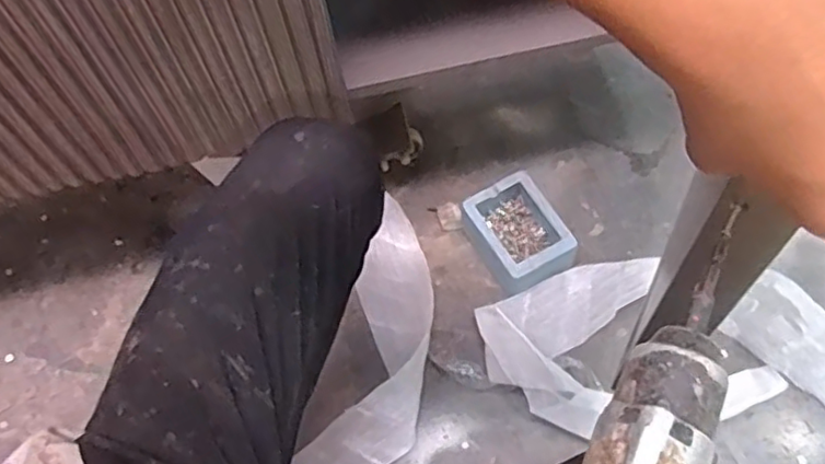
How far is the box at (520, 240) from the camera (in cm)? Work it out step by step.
Opposite edges: (493, 183), (549, 277)
True size: about 14.5 cm
Size in the image = sqrt((549 - 493)^2 + (277 - 183)^2) = 109 px
Focal length: about 680 px
Depth = focal length * true size / size in the image = 680 * 14.5 / 109 = 90.5 cm
